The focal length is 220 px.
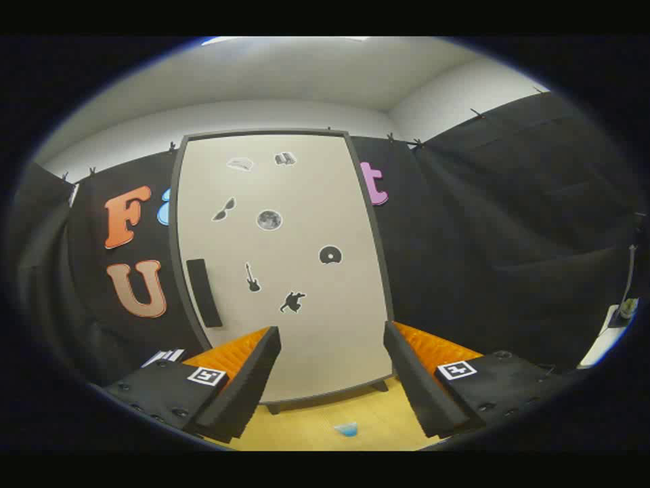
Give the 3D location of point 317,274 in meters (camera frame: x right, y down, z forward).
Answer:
(-0.014, 0.063, 0.390)

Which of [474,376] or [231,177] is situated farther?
[231,177]

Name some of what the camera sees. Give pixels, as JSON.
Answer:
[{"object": "flat housing plate", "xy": [161, 392]}]

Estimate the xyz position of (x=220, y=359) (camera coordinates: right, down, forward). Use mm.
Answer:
(-56, 69, 92)

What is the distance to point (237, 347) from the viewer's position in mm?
110

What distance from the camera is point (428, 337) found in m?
0.110

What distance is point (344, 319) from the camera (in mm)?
393

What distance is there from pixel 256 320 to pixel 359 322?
19.3 centimetres

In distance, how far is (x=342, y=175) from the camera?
44.5 centimetres

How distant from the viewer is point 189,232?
1.083 ft

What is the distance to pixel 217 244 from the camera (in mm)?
344

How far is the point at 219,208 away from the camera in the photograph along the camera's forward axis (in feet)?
1.163

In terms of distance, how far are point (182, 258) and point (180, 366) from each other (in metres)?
0.305

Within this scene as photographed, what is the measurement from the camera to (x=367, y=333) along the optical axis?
40.2 centimetres

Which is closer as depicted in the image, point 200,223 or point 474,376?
point 474,376

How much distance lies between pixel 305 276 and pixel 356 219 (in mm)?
162

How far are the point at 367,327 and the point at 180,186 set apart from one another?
1.560ft
